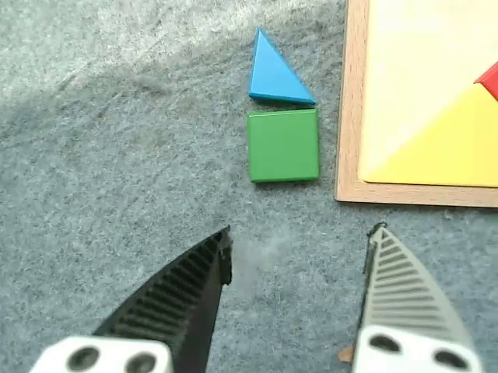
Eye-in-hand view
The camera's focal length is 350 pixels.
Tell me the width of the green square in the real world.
Just about 1.4 in.
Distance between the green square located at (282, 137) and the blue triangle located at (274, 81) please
The distance is about 1.1 in.
